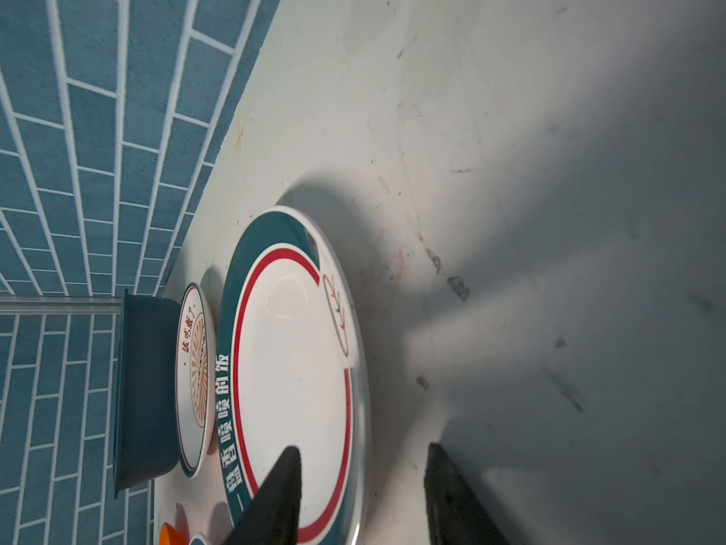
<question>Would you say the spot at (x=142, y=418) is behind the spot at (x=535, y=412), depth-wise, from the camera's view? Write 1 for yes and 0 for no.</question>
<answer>1</answer>
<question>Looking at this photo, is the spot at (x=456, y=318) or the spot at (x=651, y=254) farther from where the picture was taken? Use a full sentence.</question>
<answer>Out of the spot at (x=456, y=318) and the spot at (x=651, y=254), the one further from the camera is the spot at (x=456, y=318).</answer>
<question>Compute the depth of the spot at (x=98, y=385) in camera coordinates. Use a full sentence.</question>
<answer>The spot at (x=98, y=385) sits 685 mm from the camera.</answer>
